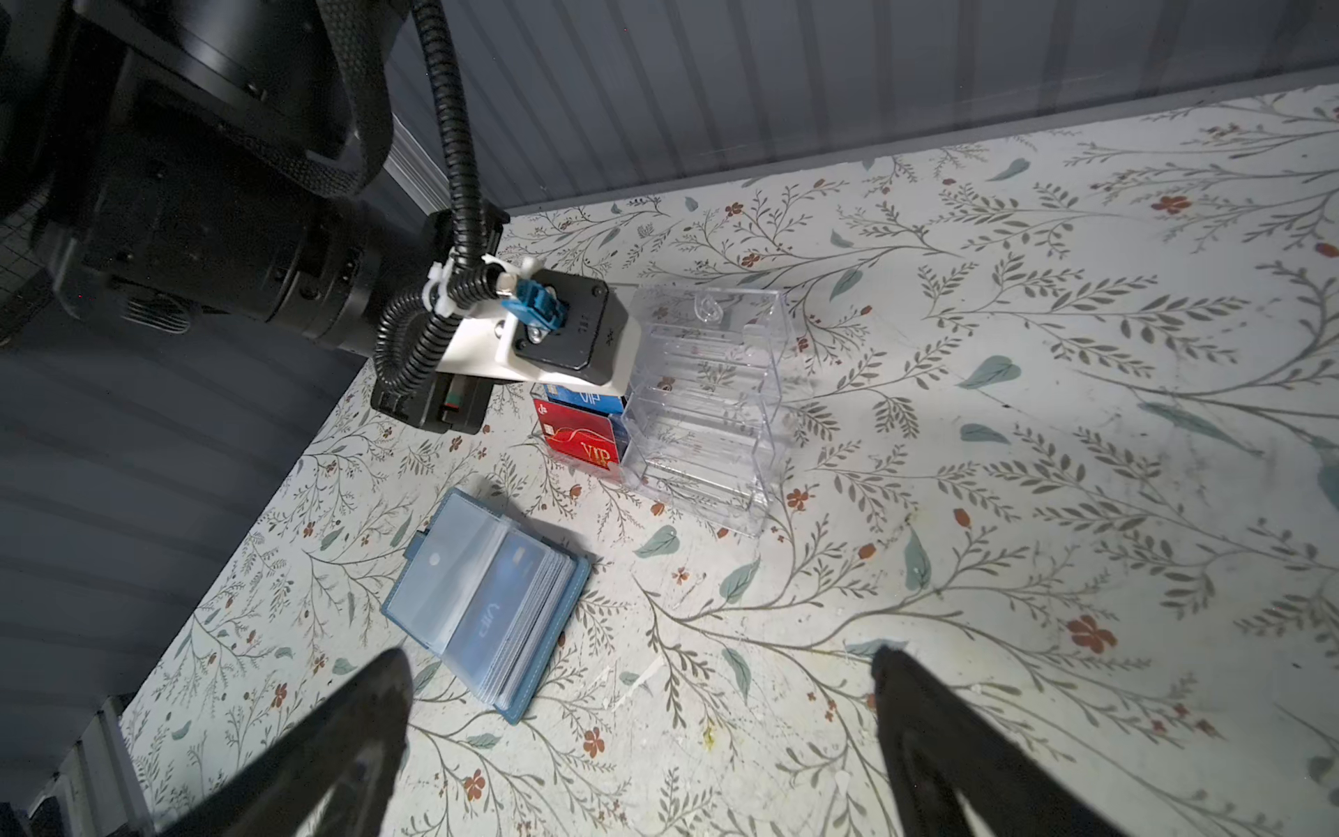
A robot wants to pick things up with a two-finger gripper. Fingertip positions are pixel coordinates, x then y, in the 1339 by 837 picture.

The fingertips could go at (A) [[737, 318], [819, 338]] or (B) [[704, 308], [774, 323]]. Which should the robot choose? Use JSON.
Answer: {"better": "A", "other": "too_narrow"}

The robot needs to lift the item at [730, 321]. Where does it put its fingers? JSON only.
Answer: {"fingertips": [[714, 349], [758, 282]]}

